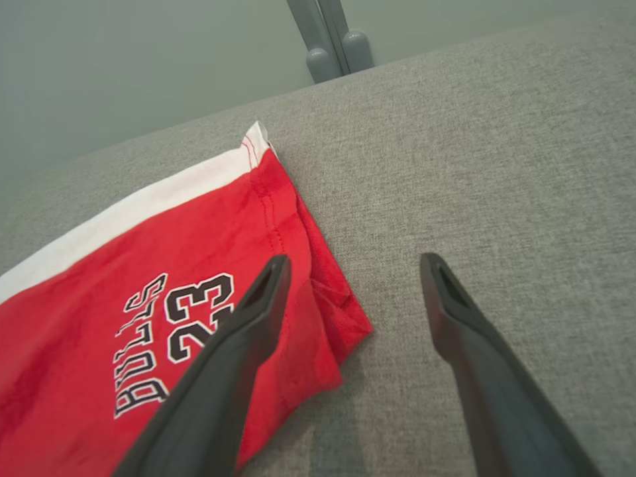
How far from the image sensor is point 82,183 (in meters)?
0.263

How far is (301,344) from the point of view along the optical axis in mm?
118

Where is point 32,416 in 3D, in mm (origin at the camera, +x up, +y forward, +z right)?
(-80, 150, -129)

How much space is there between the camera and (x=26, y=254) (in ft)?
0.757

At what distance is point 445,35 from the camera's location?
0.462 meters

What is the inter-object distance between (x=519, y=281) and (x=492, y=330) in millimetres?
51

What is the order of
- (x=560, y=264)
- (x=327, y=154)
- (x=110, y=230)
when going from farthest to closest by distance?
(x=110, y=230)
(x=327, y=154)
(x=560, y=264)

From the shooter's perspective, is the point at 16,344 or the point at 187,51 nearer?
the point at 16,344

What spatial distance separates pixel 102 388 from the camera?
0.466ft

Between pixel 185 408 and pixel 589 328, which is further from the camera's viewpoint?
pixel 589 328

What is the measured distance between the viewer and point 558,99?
0.148 meters

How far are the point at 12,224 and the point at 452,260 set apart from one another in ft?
1.082

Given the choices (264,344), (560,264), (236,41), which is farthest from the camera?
(236,41)

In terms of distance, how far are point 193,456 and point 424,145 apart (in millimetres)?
153

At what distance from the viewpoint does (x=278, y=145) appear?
0.200 m

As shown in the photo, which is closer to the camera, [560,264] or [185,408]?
[185,408]

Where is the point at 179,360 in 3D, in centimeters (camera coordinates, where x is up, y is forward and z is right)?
(-4.8, 13.4, -5.5)

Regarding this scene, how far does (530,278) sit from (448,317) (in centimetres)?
5.5

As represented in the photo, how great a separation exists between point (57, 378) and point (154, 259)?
68 millimetres

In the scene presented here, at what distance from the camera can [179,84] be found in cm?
56.6

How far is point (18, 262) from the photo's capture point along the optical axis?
22.9 centimetres

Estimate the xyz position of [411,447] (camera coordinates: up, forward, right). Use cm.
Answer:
(-6.4, 9.7, 2.9)

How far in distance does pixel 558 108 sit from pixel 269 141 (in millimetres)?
156
